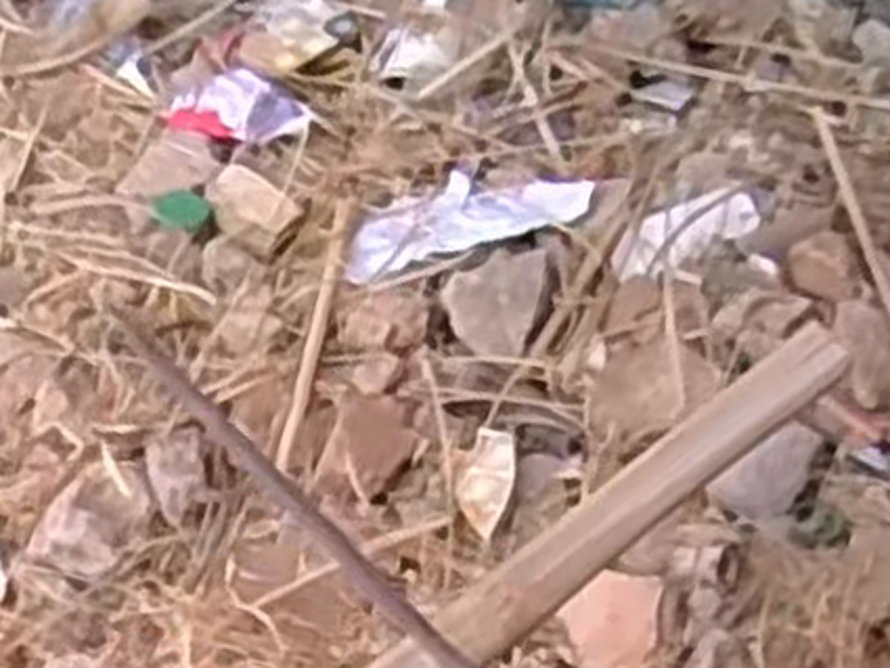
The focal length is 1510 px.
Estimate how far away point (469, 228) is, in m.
1.107
